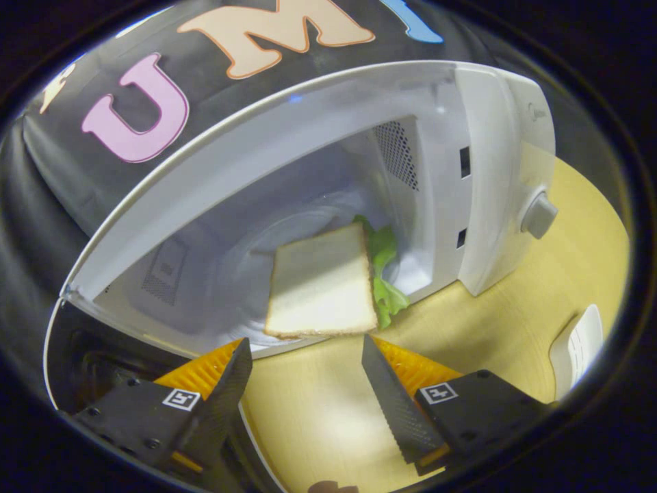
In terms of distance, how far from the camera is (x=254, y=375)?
23.2 cm

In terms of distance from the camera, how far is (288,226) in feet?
1.067

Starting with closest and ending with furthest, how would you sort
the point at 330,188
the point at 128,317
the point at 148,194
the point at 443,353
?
the point at 148,194, the point at 128,317, the point at 443,353, the point at 330,188

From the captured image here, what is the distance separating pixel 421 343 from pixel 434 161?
0.204 m

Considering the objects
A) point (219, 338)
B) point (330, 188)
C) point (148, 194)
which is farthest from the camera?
point (330, 188)

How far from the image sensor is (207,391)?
0.220 feet

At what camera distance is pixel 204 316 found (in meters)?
0.232

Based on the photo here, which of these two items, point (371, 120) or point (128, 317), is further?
point (128, 317)

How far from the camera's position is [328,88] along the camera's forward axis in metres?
0.064

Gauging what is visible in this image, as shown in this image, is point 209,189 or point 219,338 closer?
point 209,189

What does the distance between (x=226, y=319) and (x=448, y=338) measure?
26.5cm

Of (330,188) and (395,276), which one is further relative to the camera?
(330,188)

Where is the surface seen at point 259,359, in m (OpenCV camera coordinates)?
(-0.088, 0.172, 0.248)

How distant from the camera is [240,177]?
0.082m

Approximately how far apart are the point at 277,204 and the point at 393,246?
22.2 centimetres

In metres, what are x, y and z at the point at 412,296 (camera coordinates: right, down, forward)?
(0.089, 0.059, 0.213)

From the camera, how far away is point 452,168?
0.363 ft

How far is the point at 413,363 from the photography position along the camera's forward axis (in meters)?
0.099

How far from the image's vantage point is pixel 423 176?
0.122 meters

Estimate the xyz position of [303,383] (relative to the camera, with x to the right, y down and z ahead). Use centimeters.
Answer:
(-2.4, 18.4, 21.2)

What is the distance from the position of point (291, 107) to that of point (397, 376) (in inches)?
5.64

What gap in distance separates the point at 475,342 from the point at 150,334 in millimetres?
339

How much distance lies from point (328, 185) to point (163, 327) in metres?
0.331
